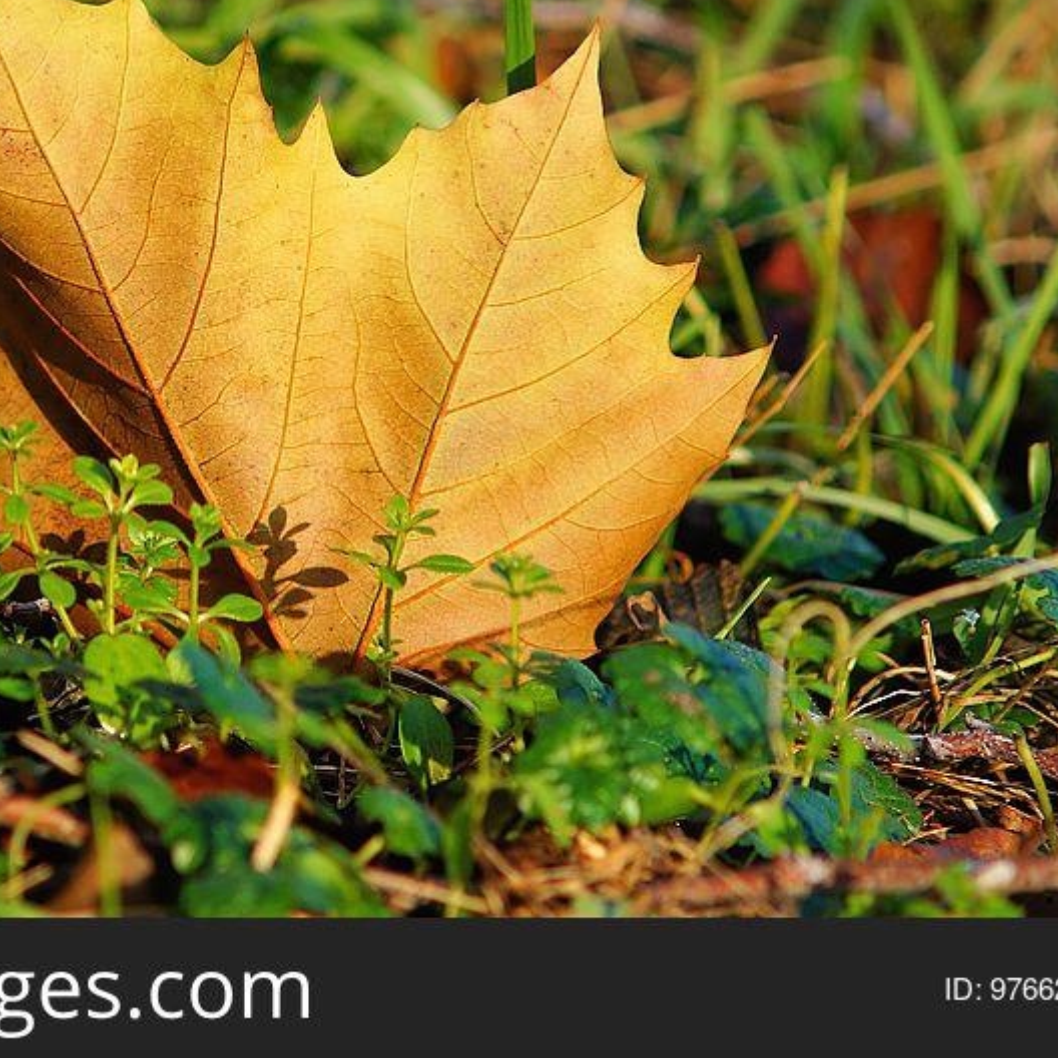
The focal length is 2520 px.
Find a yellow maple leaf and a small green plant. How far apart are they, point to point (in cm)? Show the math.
Yellow maple leaf: at (291, 315), depth ≈ 37.6 cm
Small green plant: at (399, 566), depth ≈ 38.1 cm
Offset in the image plane ≈ 4.1 cm
Depth offset = 38.1 − 37.6 = 0.5 cm
Straight-line distance = √(offset in the image plane² + depth offset²) = √(4.1² + 0.5²) = 4.1 cm
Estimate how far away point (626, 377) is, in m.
0.378
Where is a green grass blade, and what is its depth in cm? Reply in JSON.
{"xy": [1052, 291], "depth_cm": 51.2}
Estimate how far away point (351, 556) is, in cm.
38.0
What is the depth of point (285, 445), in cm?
38.0
